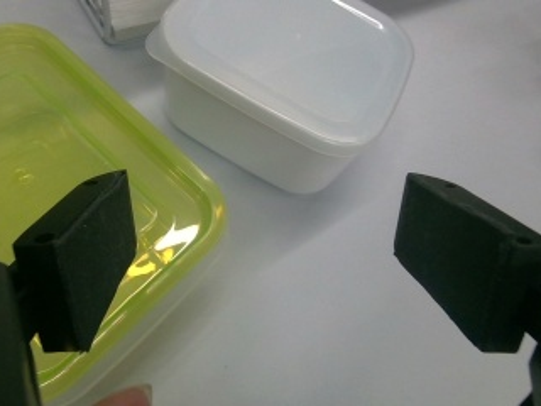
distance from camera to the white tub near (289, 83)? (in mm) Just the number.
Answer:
178
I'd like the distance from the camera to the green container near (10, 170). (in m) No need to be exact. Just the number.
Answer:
0.18
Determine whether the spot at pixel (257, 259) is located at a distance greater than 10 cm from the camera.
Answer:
Yes
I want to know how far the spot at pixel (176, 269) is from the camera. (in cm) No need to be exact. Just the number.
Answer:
19
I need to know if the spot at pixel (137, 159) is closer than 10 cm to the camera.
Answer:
No
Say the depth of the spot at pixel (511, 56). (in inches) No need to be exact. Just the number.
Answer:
14
